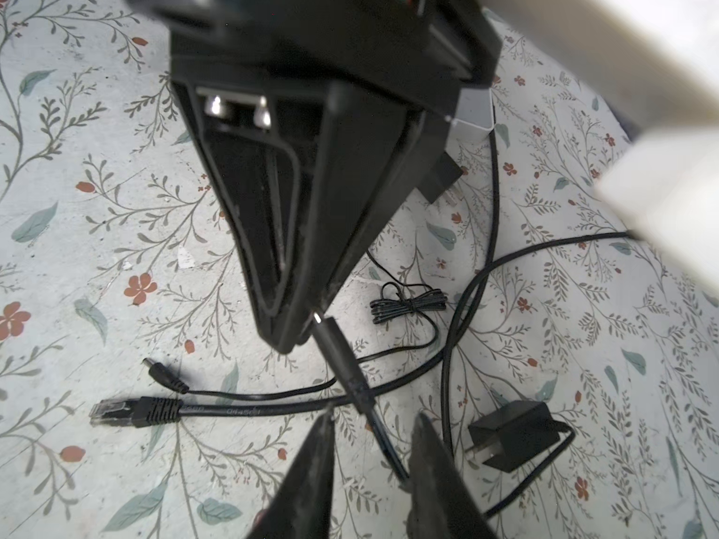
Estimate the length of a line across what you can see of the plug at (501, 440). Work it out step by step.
Physical size: about 6.2 cm
Opposite edges: (474, 458), (549, 410)
Size in pixels = sqrt((549 - 474)^2 + (458 - 410)^2) = 89 px
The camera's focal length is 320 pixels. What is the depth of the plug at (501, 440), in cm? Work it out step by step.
Distance = focal length * physical size / size in pixels = 320 * 6.2 / 89 = 22.3 cm
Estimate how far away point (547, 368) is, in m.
0.278
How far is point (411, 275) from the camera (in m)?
0.270
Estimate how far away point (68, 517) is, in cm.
16.2
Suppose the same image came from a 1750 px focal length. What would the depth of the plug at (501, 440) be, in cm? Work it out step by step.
Distance = focal length * physical size / size in pixels = 1750 * 6.2 / 89 = 121.9 cm
